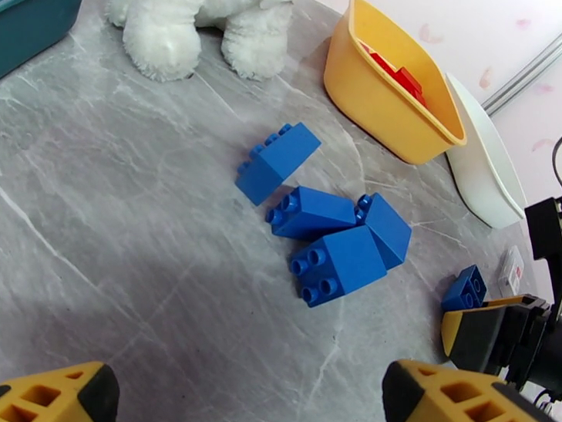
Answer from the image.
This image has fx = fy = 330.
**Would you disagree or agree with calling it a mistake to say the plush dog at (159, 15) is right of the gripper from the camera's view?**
agree

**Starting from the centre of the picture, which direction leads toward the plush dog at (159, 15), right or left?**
left

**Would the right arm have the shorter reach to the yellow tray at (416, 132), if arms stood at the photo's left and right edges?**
yes

